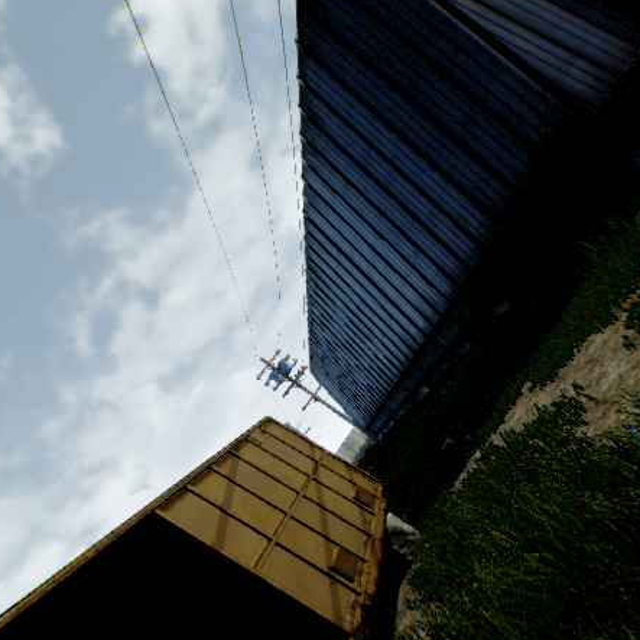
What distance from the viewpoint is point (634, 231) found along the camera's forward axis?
8214 mm

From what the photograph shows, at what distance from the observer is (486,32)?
11142 mm

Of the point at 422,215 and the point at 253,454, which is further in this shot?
the point at 422,215

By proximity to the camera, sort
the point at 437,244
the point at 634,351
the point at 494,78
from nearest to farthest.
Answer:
the point at 634,351, the point at 494,78, the point at 437,244

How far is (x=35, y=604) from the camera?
4.37m

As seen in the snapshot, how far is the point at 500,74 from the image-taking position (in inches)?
427

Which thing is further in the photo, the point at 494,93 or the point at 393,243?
the point at 393,243

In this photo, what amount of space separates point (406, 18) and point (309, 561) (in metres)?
12.8

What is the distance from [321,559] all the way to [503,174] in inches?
426

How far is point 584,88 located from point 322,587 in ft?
39.2

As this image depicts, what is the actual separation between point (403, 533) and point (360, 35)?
1353 centimetres

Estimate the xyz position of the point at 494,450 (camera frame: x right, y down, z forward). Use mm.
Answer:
(3047, 2275, 7753)

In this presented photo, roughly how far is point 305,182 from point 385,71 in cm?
963

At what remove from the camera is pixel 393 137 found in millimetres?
15542

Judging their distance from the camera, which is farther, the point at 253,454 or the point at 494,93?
the point at 494,93

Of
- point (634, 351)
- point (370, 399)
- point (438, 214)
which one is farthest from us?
point (370, 399)

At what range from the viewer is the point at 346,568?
22.7ft

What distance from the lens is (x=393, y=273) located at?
21889mm

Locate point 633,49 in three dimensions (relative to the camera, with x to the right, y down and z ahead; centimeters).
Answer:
(786, -673, 1122)

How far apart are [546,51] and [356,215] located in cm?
1097

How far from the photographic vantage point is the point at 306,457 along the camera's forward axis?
10.2 meters

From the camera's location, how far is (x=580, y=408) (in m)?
5.72

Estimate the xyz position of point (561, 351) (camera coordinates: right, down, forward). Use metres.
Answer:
(4.15, 0.56, 7.62)
